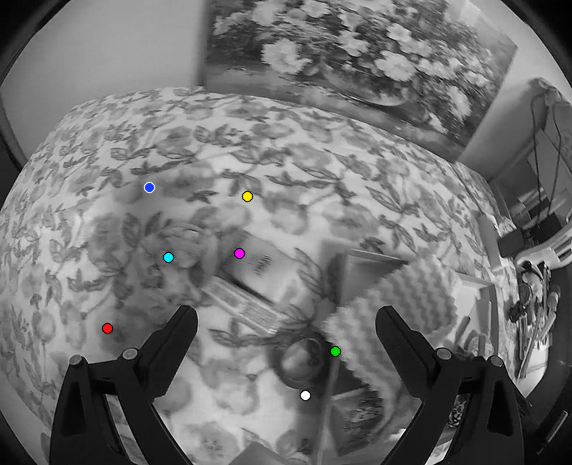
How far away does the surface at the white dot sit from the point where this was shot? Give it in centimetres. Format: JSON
{"result_cm": 17.6}

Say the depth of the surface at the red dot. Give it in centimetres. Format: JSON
{"result_cm": 16.5}

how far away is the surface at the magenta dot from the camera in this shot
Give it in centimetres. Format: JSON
{"result_cm": 20.0}

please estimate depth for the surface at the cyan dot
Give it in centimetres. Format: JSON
{"result_cm": 17.9}

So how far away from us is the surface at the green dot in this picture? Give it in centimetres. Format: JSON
{"result_cm": 16.4}

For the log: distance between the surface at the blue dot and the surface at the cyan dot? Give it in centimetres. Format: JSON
{"result_cm": 11.9}

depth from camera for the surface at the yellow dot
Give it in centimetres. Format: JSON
{"result_cm": 25.5}

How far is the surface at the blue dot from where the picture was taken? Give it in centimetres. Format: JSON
{"result_cm": 23.3}

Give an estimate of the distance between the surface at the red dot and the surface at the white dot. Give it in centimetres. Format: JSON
{"result_cm": 21.7}

